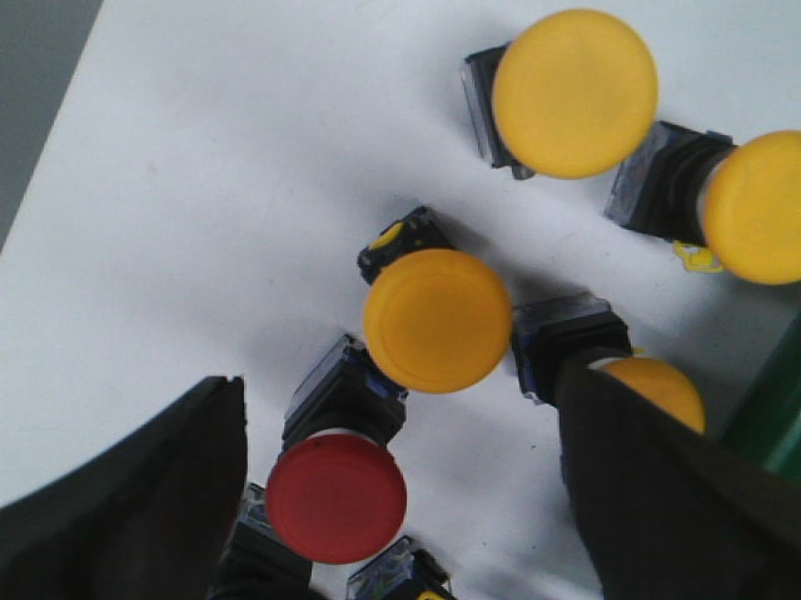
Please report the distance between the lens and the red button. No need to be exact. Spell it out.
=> seven inches
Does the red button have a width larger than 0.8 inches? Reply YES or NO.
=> YES
